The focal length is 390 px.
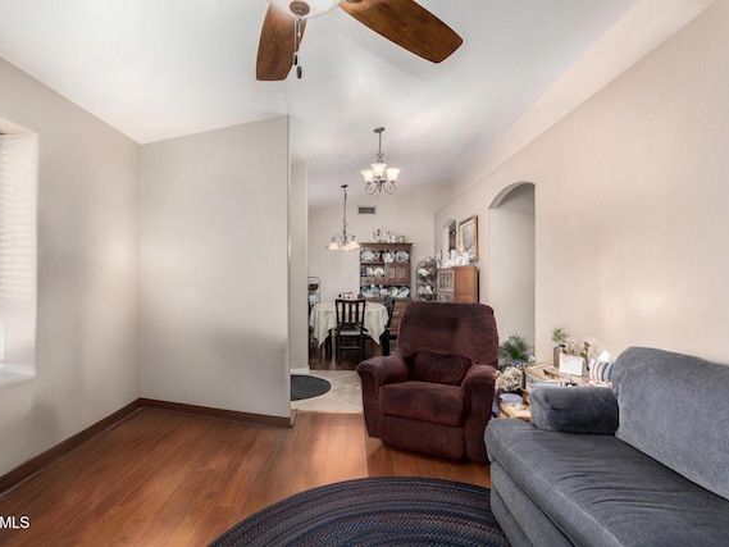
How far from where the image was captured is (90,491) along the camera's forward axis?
7.06ft

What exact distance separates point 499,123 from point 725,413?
3.30 meters

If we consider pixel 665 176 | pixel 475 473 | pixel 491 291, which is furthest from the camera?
pixel 491 291

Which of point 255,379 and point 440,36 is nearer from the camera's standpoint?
point 440,36

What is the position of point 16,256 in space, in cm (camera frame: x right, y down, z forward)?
(-218, -10, 234)

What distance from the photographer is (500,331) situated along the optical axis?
477 cm

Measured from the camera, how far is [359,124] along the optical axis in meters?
3.65

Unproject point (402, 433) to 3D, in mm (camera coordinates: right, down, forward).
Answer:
(261, 1105, 2699)

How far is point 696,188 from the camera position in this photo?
192 cm

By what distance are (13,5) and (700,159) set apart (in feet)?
10.7

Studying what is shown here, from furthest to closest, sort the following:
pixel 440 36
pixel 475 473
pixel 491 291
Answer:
1. pixel 491 291
2. pixel 475 473
3. pixel 440 36

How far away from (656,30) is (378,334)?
4203 millimetres

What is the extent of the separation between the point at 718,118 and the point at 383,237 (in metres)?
5.64

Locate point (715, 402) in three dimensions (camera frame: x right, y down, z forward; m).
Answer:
(1.24, 0.46, 1.44)

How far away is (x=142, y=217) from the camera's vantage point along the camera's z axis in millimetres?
3492

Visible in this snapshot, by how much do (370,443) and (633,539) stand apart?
198 centimetres

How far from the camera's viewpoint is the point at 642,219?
2.25 metres

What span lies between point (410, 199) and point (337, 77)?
190 inches

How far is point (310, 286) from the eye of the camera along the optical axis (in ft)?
23.7

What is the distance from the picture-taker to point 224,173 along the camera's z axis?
3336 millimetres

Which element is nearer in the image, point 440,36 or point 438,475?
point 440,36

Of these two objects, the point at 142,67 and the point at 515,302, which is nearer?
the point at 142,67

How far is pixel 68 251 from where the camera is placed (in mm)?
2629
